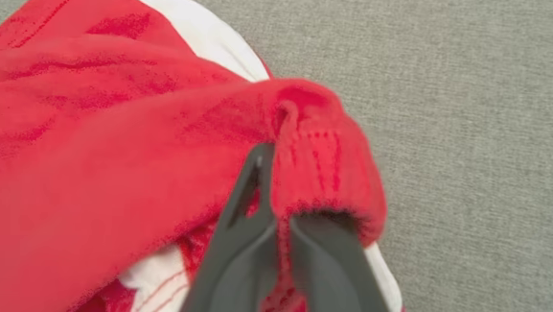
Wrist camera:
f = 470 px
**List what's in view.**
Red clothing with a ribbed end, red and white fabric, dark gripper fingers and a grey textured surface are in view.

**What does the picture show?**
A gripper is holding the ribbed end of a piece of red clothing above a grey surface, with more red and white fabric underneath.

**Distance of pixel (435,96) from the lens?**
22.1cm.

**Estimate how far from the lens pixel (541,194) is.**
19.7cm.

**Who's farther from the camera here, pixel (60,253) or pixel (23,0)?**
Pixel (23,0).

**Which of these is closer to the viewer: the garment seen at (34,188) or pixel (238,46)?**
The garment seen at (34,188).

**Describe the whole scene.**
Dark gripper fingers reach in from the bottom and hold the ribbed end of a soft red garment, which looks blurry up close. Red and white fabric lies beneath it on the left and along the middle. The background on the right is a plain grey, woven-looking surface.

